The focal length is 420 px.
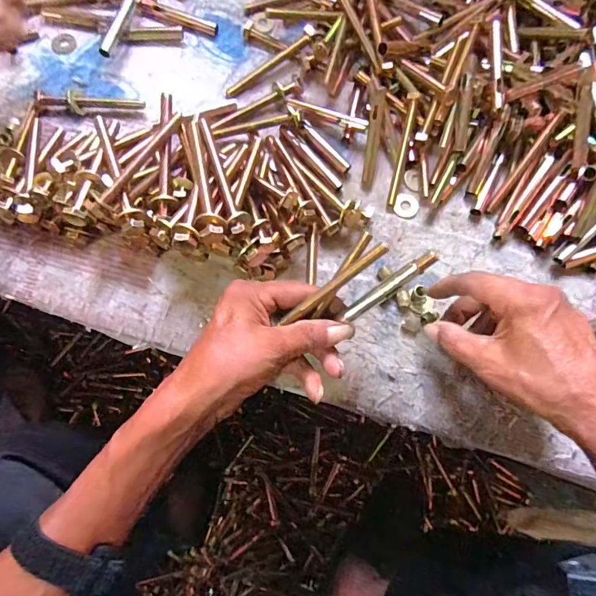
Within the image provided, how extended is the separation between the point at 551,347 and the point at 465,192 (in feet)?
0.667

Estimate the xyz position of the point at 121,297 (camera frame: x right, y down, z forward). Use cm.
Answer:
(-15.6, 0.0, 36.5)

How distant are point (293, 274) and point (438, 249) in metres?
0.142

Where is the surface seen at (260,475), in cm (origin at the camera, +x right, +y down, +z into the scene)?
(-6.2, 28.9, 66.0)

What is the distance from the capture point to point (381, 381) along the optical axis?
0.360 metres

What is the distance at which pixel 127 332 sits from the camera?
0.363 meters

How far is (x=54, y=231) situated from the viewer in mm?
376

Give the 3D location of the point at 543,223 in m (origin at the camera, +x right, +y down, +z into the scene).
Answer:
(0.229, -0.068, 0.407)

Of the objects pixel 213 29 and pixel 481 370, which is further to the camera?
pixel 213 29

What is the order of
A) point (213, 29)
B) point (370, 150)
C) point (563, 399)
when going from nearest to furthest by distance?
1. point (563, 399)
2. point (370, 150)
3. point (213, 29)

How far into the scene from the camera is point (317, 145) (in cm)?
42.0

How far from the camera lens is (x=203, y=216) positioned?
314 millimetres

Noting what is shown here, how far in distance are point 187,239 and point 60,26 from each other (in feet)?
1.054

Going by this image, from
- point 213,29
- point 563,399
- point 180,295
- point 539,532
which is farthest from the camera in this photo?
point 539,532

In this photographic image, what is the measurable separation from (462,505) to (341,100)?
0.708 m

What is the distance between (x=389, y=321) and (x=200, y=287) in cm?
17.4

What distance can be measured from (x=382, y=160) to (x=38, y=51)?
1.204 ft

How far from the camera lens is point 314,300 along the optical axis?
12.00 inches

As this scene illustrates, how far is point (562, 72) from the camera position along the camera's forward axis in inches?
14.95

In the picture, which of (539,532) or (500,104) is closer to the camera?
(500,104)

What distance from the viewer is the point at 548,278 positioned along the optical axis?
15.88 inches

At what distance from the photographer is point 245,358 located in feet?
0.868

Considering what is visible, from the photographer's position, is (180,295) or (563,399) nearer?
(563,399)
